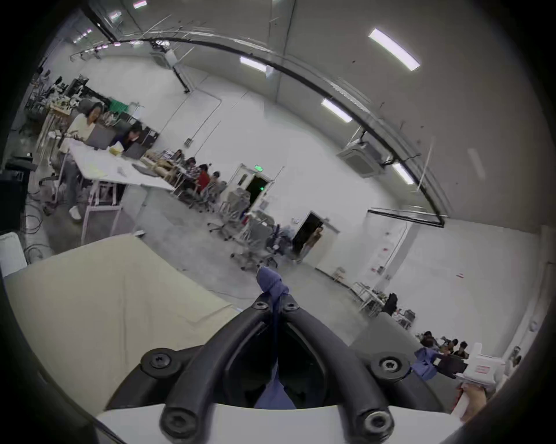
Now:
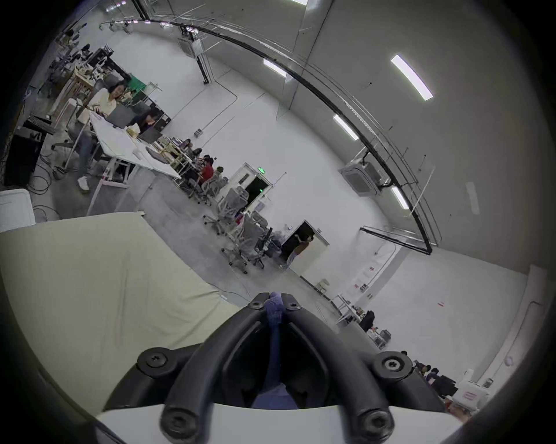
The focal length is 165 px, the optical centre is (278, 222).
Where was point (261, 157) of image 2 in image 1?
[256, 155]
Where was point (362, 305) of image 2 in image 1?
[382, 287]
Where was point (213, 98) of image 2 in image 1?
[197, 106]
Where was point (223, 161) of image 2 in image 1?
[219, 166]
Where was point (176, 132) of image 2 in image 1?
[166, 145]
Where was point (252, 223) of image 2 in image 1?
[258, 223]
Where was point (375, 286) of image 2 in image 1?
[392, 266]
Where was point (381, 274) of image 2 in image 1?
[396, 254]
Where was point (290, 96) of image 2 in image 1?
[274, 90]
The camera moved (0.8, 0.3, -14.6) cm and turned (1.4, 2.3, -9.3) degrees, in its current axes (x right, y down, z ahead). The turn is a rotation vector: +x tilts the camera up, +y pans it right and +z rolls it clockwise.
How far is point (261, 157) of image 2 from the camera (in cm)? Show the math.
Match in image 1: (256, 155)
Lens distortion: small
Without the rotation = (256, 155) rotated by (-1.4, -2.3, 9.3) degrees = (260, 156)
Shift in x = 260 − 261 = -1 px, too small to triangulate
Estimated depth ≈ 644.7 cm
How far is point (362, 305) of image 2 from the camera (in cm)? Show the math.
Match in image 1: (382, 287)
Lens distortion: too large to triangulate
Estimated depth ≈ 625.4 cm
